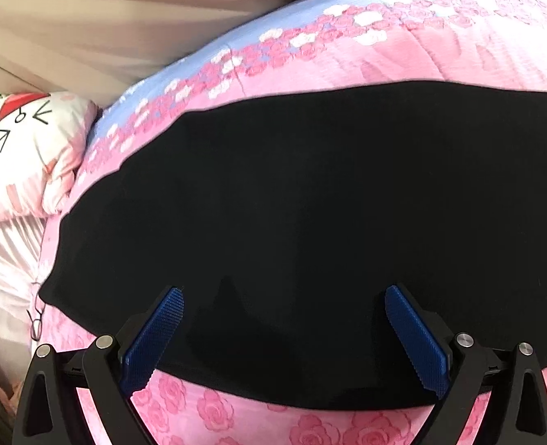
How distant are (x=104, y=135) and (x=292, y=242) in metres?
0.567

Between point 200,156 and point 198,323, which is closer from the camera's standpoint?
point 198,323

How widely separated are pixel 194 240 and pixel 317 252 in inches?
3.70

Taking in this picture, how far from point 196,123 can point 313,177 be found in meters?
0.141

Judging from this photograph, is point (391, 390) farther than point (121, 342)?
Yes

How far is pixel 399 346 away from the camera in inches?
4.06

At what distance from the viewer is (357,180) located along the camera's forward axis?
5.63 inches

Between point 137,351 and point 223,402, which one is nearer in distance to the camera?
point 137,351

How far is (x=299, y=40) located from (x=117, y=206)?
297 mm

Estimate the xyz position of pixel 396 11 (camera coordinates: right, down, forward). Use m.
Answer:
(0.151, -0.264, 0.202)

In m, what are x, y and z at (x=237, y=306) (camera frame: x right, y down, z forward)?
(-0.023, 0.052, 0.150)

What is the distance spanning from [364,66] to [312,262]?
0.184 m

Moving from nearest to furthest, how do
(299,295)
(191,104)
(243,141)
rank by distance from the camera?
(299,295) → (243,141) → (191,104)

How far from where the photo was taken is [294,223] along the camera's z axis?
0.498 feet

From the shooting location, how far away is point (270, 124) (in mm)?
187

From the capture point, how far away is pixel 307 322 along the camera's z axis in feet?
0.421

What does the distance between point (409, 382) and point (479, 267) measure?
0.222ft

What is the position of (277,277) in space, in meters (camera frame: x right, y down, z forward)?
(0.002, 0.032, 0.145)

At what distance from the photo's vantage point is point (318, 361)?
118 millimetres

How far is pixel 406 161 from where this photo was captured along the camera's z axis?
0.132 m

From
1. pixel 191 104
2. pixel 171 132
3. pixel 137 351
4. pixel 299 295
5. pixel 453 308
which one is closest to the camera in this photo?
pixel 137 351

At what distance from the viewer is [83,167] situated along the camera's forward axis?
47.4 centimetres

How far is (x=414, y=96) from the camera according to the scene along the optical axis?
14.3 centimetres
